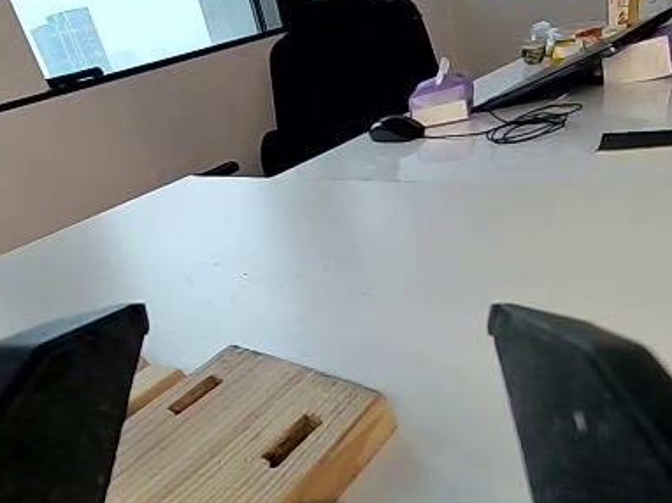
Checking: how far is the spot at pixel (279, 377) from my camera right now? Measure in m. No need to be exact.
It's about 0.31 m away.

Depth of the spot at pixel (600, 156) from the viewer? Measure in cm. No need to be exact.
About 59 cm.

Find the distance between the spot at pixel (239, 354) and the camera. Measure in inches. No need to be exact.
Roughly 14 in.

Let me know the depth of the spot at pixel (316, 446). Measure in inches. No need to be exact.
Roughly 10 in from the viewpoint.

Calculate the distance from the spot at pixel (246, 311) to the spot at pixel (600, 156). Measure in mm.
Close to 419 mm.

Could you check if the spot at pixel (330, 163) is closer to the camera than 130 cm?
yes

